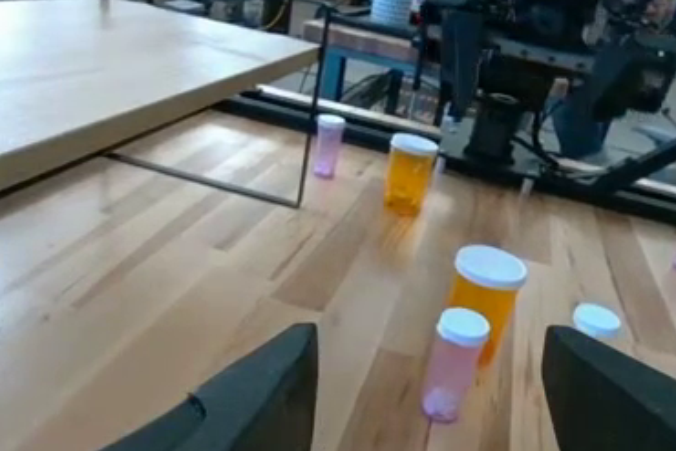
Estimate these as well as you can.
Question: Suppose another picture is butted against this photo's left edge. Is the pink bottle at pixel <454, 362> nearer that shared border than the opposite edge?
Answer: No.

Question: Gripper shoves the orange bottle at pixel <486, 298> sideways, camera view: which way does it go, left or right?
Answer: Right.

